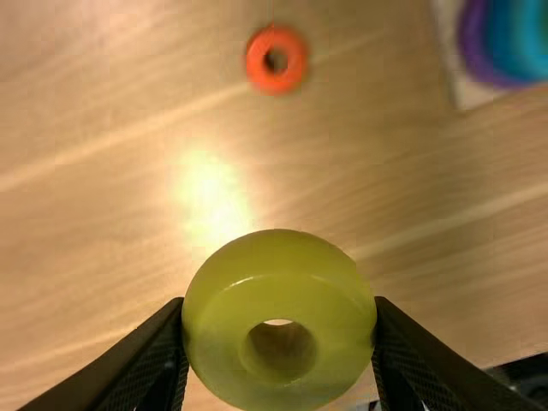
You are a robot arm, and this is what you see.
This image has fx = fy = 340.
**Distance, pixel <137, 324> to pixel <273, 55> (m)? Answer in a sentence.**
Measured in 3D, the distance from pixel <137, 324> to pixel <273, 55> is 0.264 m.

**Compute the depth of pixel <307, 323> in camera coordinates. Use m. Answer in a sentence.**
The camera sees pixel <307, 323> at a depth of 0.076 m.

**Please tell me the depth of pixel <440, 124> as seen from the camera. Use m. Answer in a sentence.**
Pixel <440, 124> sits 0.260 m from the camera.

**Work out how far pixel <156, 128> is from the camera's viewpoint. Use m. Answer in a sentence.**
The range from the camera to pixel <156, 128> is 0.252 m.

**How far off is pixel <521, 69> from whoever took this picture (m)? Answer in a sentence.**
Pixel <521, 69> sits 0.188 m from the camera.

